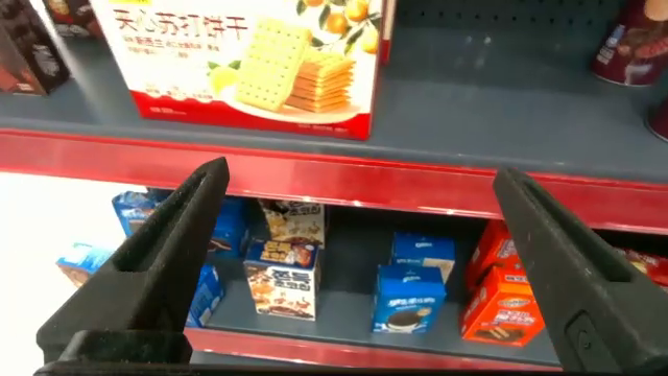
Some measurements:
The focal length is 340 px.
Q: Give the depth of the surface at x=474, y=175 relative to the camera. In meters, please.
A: Looks like 0.265 meters.
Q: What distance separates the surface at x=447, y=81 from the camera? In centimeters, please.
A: 35.2 centimeters from the camera.
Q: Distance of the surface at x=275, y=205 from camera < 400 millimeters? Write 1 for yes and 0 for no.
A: 0
